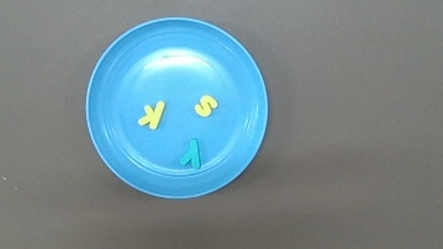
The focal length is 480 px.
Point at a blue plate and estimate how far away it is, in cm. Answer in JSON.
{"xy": [122, 150], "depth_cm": 53.5}
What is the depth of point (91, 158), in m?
0.55
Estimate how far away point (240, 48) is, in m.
0.51
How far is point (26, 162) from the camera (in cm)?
55.2
